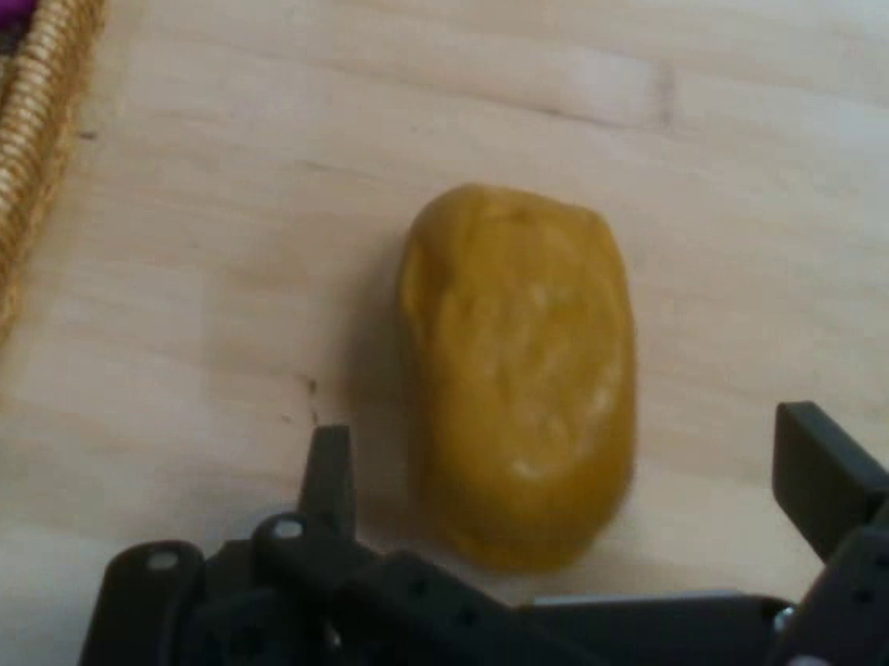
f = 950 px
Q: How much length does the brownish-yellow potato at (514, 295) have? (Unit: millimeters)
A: I'd say 87mm.
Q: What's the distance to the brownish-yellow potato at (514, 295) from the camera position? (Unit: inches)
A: Estimated at 8.3in.
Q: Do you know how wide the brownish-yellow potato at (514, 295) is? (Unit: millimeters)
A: Approximately 49mm.
